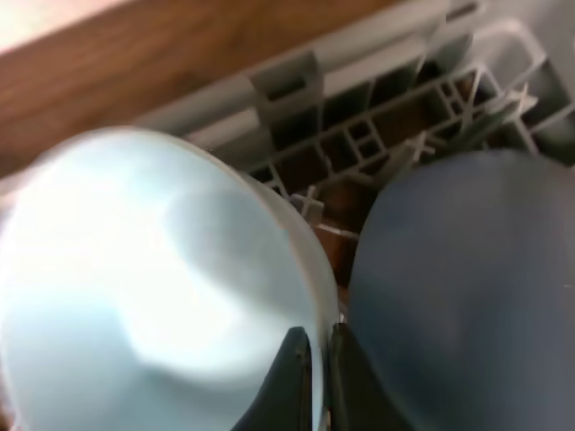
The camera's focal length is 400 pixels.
(1) The point at (84, 384) vs the point at (300, 344): how much deeper into the scene is the first? Reply in plain English.
Solution: Subtracting the depth of the point at (300, 344) from that of the point at (84, 384) gives 7.0 cm.
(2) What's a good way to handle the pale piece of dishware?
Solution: Hold it firmly by the rim and lift it slowly so it doesn't knock against its neighbour.
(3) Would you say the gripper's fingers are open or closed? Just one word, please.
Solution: Closed
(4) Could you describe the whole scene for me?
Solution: A pale-blue bowl and a darker blue piece of dishware sit at a light-coloured rack with an open grid. Two black gripper fingers reach in at the pale bowl's rim. A brown surface shows behind the rack.
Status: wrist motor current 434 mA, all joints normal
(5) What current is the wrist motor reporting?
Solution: 434 mA
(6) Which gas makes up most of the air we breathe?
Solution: Nitrogen
(7) Between the large blue bowl at (489, 289) and the small light-blue bowl at (156, 289), which is nearer the lens? Reply in plain English.
Solution: Of the small light-blue bowl at (156, 289) and the large blue bowl at (489, 289), the camera is closer to the large blue bowl.
